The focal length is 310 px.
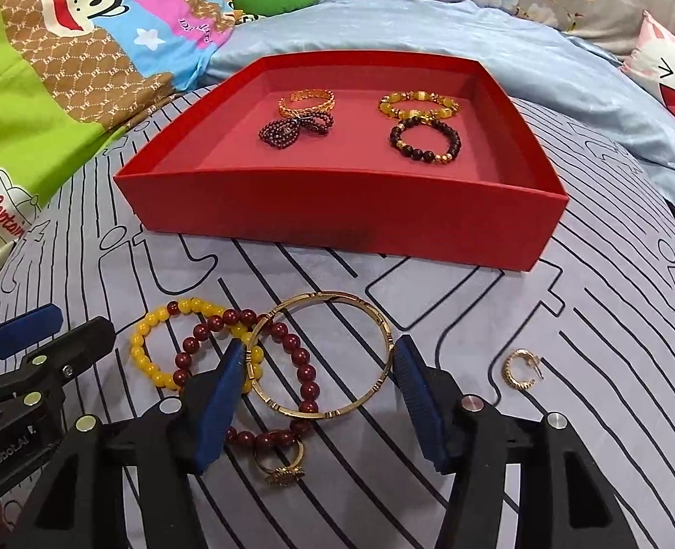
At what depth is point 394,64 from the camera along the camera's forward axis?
0.26 m

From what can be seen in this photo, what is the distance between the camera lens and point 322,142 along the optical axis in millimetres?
227

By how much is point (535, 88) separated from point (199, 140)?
16.45 inches

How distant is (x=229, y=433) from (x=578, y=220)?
0.776 ft

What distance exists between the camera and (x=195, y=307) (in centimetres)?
14.3

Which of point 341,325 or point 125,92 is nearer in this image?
point 341,325

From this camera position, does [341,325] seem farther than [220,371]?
Yes

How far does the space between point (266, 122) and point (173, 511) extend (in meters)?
0.29

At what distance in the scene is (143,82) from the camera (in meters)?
0.35

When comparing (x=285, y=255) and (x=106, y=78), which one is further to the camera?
(x=106, y=78)

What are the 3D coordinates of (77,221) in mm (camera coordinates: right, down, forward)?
(-243, -49, 208)

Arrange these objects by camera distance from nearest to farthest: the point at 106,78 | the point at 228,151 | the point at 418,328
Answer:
the point at 418,328
the point at 228,151
the point at 106,78

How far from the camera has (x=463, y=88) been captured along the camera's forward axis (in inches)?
10.35

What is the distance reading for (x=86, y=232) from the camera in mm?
196

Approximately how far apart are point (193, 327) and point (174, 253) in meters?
0.06

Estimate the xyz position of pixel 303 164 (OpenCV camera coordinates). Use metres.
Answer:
(-0.024, -0.079, 0.210)

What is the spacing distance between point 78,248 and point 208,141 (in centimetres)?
14.6

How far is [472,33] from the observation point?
1.390 feet

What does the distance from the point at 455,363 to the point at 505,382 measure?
0.081 ft

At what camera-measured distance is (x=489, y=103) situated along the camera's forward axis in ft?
0.69

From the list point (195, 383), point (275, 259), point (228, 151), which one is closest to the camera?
point (195, 383)

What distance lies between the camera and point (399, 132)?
221 millimetres

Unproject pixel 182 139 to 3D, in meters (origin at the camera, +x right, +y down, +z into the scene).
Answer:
(-0.117, -0.103, 0.197)
